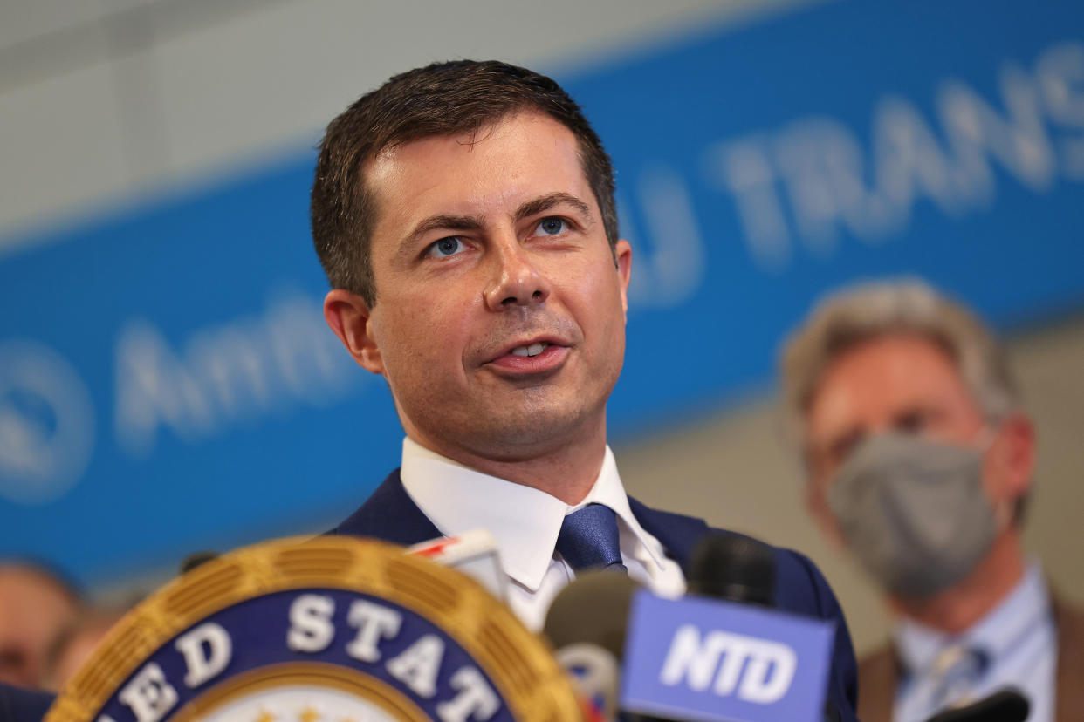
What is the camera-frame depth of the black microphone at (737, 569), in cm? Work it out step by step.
Opposite edges: (686, 570), (777, 570)
Physical size across the line of sight ≈ 4.4 cm
Size in pixels = 777 - 686 = 91 px
Focal length ≈ 4500 px
Distance from the camera = focal length · physical size / size in pixels = 4500 · 4.4 / 91 = 217.6 cm
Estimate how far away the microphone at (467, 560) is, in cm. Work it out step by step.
Opposite edges: (409, 548), (507, 599)
Physical size across the line of sight ≈ 5.5 cm
Size in pixels = √((507 - 409)² + (599 - 548)²) = 110 px
Distance from the camera = focal length · physical size / size in pixels = 4500 · 5.5 / 110 = 225.0 cm
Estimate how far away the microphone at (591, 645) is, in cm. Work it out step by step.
Opposite edges: (630, 576), (602, 718)
Physical size across the line of sight ≈ 7.1 cm
Size in pixels = √((630 - 602)² + (718 - 576)²) = 145 px
Distance from the camera = focal length · physical size / size in pixels = 4500 · 7.1 / 145 = 220.3 cm
